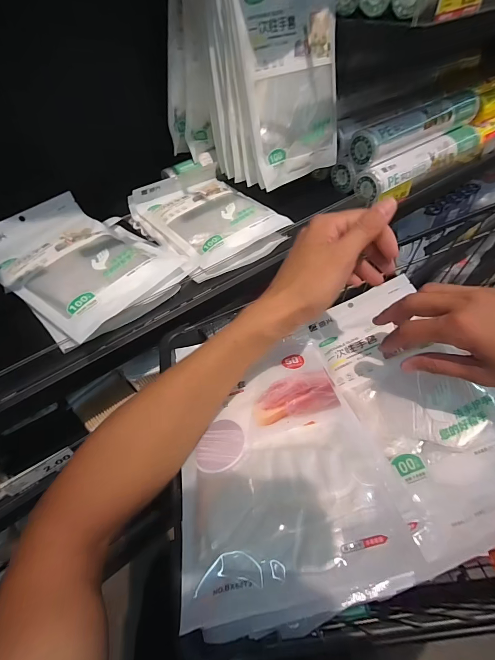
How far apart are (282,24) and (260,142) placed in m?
0.131

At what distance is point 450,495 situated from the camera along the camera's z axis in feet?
1.010

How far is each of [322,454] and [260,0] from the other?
1.696ft

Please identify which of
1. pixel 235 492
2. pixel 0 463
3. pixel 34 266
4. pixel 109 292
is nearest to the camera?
pixel 235 492

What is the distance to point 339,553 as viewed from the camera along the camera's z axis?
8.83 inches

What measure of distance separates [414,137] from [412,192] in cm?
9.0

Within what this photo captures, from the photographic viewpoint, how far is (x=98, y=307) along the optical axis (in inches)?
14.60

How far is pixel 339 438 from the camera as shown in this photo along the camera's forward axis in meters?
0.288

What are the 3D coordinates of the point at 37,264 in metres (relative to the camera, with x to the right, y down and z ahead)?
(-0.278, -0.086, 0.428)

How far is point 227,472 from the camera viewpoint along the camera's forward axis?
28.1 cm

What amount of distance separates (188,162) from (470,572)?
79.3cm

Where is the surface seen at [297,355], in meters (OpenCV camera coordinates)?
(0.057, 0.030, 0.373)

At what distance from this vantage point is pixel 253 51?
0.408 meters

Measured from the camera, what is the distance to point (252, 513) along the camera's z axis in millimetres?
254

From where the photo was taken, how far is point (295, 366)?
0.362m

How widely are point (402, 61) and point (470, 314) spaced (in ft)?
2.152

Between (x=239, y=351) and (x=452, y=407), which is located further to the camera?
(x=452, y=407)

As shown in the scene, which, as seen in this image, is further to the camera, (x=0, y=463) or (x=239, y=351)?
(x=0, y=463)

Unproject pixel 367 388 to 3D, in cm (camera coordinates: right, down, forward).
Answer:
(14.0, 6.8, 37.8)

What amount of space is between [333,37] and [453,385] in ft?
1.602

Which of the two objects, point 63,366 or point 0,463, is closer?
point 63,366

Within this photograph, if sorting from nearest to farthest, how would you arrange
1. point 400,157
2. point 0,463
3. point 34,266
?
1. point 34,266
2. point 0,463
3. point 400,157

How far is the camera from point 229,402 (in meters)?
0.339
